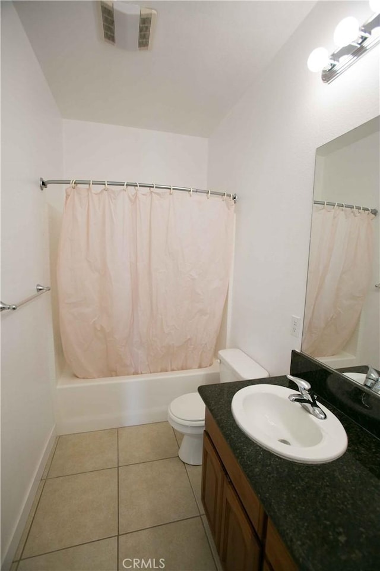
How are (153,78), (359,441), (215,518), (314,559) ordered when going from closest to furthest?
1. (314,559)
2. (359,441)
3. (215,518)
4. (153,78)

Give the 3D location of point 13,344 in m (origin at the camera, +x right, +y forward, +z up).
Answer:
(-0.88, 1.17, -0.30)

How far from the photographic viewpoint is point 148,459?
5.45 feet

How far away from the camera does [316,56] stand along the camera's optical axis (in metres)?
1.02

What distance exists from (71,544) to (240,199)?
2366 mm

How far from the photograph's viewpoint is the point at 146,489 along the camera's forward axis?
1449 millimetres

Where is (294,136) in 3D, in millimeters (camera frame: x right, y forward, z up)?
(592, 1321, 840)

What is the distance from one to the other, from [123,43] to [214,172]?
1.25 m

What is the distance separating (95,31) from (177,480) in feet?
8.86

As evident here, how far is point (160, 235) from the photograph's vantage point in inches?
74.6

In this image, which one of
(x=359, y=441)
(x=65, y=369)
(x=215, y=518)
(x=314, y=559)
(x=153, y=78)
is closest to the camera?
(x=314, y=559)

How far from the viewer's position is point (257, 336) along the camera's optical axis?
1.71 metres

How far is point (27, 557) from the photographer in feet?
3.65

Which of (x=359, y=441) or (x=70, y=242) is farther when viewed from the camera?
(x=70, y=242)

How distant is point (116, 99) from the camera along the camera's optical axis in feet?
6.08

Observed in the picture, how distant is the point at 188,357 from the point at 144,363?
1.31ft

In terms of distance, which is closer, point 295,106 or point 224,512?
point 224,512

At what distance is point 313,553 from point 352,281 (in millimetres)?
888

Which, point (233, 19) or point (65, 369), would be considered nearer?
point (233, 19)

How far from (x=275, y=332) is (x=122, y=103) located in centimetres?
213

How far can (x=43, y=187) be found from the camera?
5.20ft

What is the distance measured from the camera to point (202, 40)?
1.32 m

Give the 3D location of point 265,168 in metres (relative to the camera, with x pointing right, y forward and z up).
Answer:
(0.51, 1.59, 0.80)
